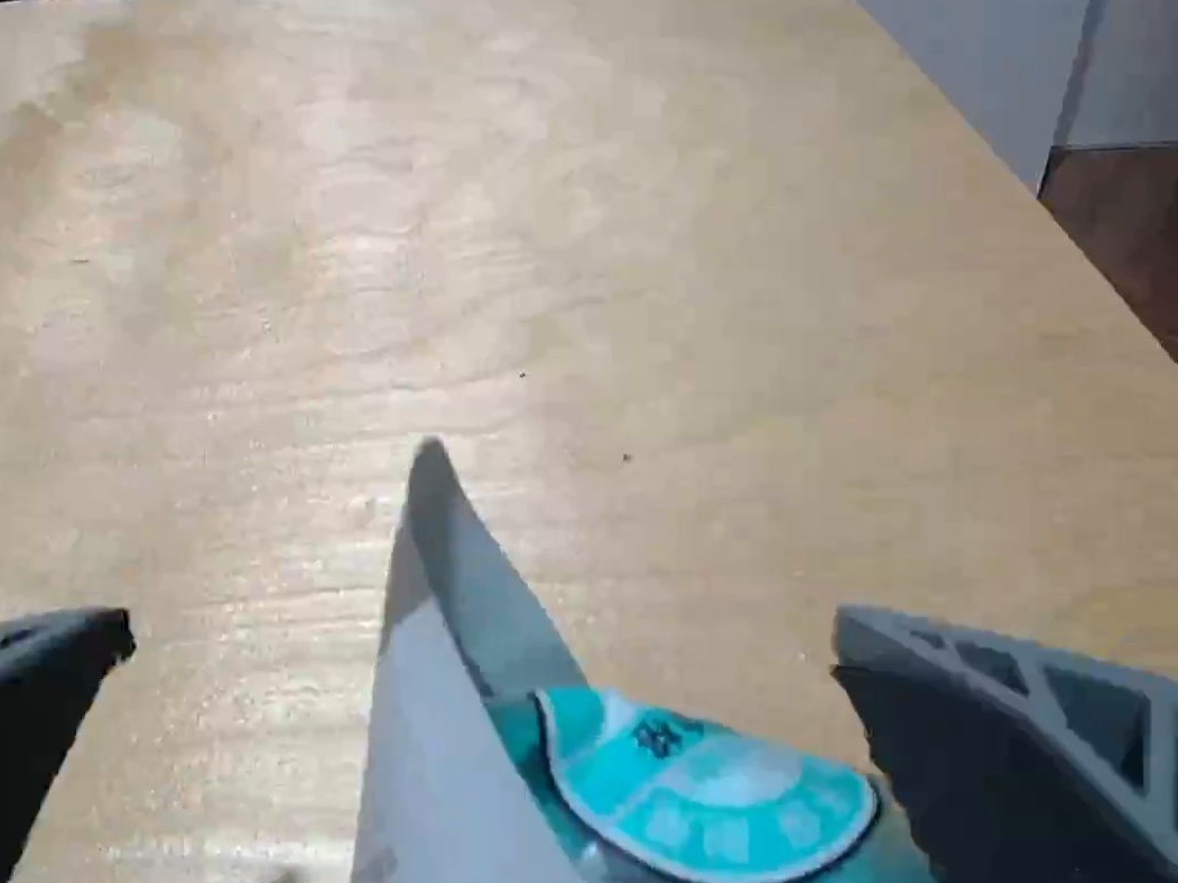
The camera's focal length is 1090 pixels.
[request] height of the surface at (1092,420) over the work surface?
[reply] ~0.0 cm
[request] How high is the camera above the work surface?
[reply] ~16.9 cm
